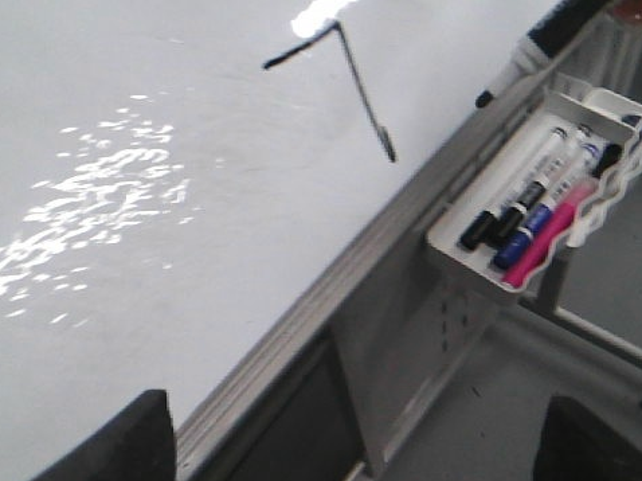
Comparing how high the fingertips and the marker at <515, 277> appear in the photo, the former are lower.
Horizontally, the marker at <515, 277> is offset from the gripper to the right.
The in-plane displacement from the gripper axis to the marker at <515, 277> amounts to 0.121m to the right and 0.115m down.
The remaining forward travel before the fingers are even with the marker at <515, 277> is 0.347m.
